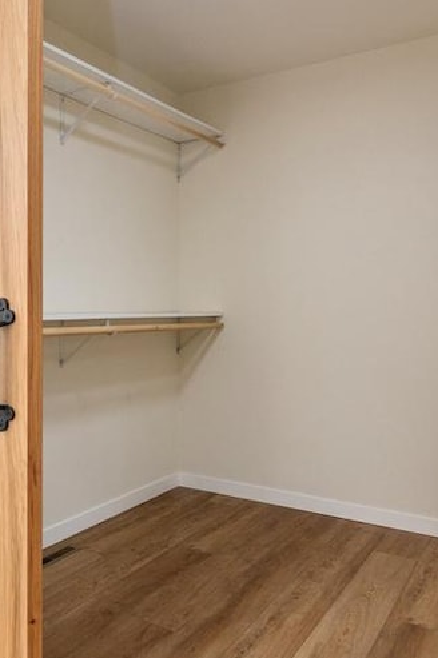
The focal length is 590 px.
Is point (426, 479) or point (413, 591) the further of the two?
point (426, 479)

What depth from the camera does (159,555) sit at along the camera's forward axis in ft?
9.18

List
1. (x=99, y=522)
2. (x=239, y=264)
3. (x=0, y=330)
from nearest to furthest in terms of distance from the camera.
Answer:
(x=0, y=330) → (x=99, y=522) → (x=239, y=264)

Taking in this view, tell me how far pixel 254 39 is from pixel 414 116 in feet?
3.10

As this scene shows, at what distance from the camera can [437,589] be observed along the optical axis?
260 cm

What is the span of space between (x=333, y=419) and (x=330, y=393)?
16cm

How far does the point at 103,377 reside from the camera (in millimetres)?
3267

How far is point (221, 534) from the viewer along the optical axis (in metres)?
3.12

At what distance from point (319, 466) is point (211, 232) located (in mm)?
1615

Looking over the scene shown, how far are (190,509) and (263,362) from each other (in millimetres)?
1009

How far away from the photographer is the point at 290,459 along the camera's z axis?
3627mm

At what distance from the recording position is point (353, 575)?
2.70 meters

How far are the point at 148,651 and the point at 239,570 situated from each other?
2.54 feet

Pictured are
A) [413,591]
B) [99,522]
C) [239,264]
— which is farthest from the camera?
[239,264]

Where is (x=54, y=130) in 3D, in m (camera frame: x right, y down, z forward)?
(-0.84, -0.99, 2.93)

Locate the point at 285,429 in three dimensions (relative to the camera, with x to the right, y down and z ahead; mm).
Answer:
(389, 623, 3649)

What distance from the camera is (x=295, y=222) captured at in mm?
3631

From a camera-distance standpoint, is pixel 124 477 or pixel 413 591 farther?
pixel 124 477

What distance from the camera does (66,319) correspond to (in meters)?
2.67

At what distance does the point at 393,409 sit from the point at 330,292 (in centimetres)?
75

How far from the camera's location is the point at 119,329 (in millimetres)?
2869

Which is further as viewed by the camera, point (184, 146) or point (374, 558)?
point (184, 146)

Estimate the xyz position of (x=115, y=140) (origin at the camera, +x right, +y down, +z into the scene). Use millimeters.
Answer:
(-604, -1067, 3366)
